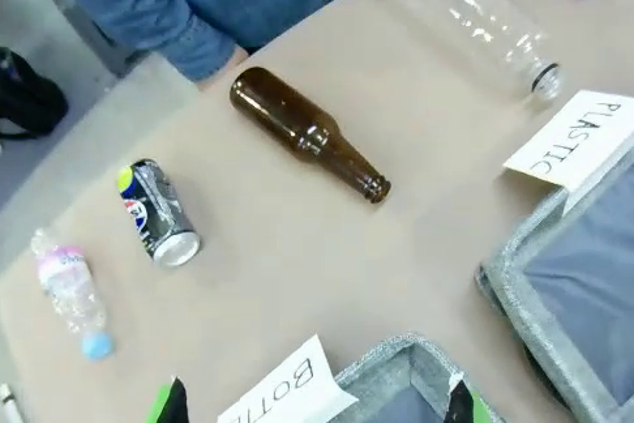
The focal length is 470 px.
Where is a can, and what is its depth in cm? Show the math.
Pixel: (167, 234)
Edge pixels: (136, 225), (179, 203)
Size in the image = √((179 − 136)² + (225 − 203)²) = 48 px
Actual size ≈ 5.0 cm
Depth = focal length × actual size ÷ size in the image = 470 × 5.0 ÷ 48 = 49.0 cm
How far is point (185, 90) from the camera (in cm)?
156.7
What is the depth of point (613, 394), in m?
0.34
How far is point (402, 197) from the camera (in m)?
0.44
